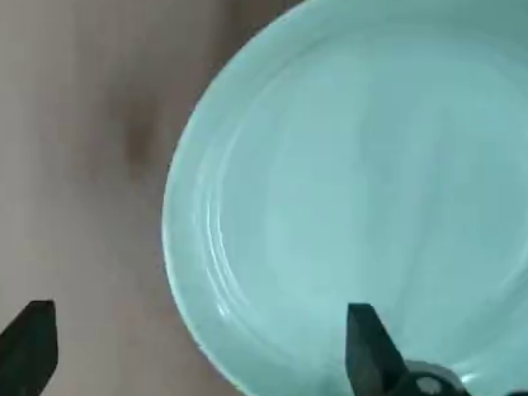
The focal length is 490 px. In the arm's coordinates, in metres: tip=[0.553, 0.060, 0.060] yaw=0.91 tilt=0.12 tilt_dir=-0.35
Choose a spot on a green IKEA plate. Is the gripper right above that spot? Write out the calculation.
Green IKEA plate: pixel (410, 150)
Going straight down, the gripper lands at: (208, 240)
Gap right in the image ≈ 0.085 m
Gap up in the image ≈ 0.037 m
Image right, in the arm's axes = (cos(yaw), sin(yaw)) = (cos(0.91), sin(0.91)) = (0.614, 0.790)
Image up, in the arm's axes = (-sin(yaw), cos(yaw)) = (-0.790, 0.614)
Move = gap right · image right + gap up · image up = 0.085 · (0.614, 0.790) + 0.037 · (-0.790, 0.614) = (0.023, 0.090) m
New position = tip + move = (0.553, 0.060) + (0.023, 0.090) = (0.576, 0.150) m
Length of the move = √(0.023² + 0.090²) = 0.093 m
Lined up (within 0.02 m)? 0.093 ≥ 0.02, so no
